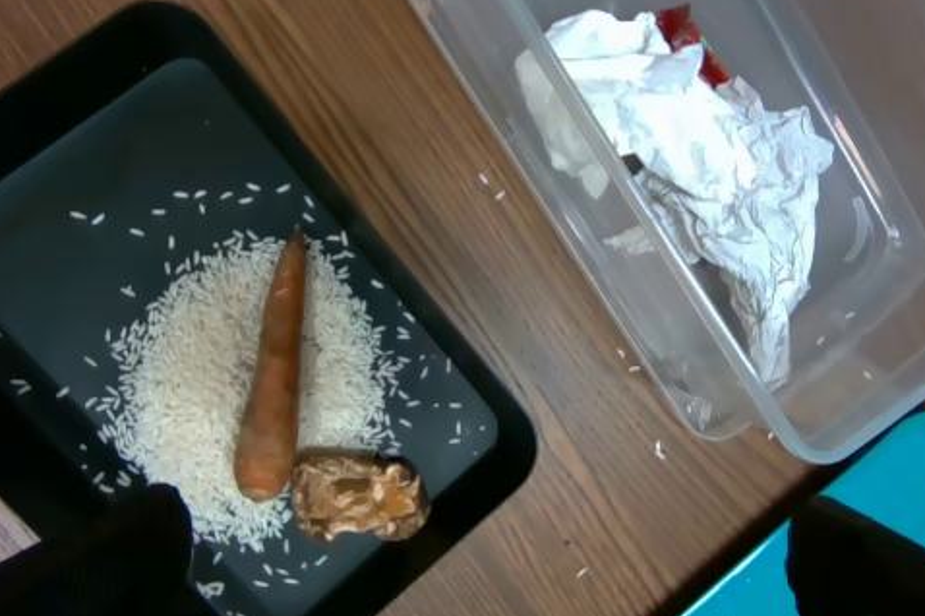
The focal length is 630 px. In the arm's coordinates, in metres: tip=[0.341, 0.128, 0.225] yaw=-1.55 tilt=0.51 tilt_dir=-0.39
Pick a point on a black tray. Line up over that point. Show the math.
Black tray: at (138, 119)
Where the gripper would land: (390, 369)
Error right in the picture ≈ -0.121 m
Error up in the picture ≈ 0.119 m
Picture right, in the arm's axes = (cos(yaw), sin(yaw)) = (cos(-1.55), sin(-1.55)) = (0.021, -1.000)
Picture up, in the arm's axes = (-sin(yaw), cos(yaw)) = (1.000, 0.021)
Move = error right · picture right + error up · picture up = -0.121 · (0.021, -1.000) + 0.119 · (1.000, 0.021) = (0.116, 0.123) m
Target = tip + move = (0.341, 0.128) + (0.116, 0.123) = (0.457, 0.251) m
Distance to move = √(0.116² + 0.123²) = 0.169 m
Lined up to begin with (within 0.02 m)? 0.169 ≥ 0.02, so no
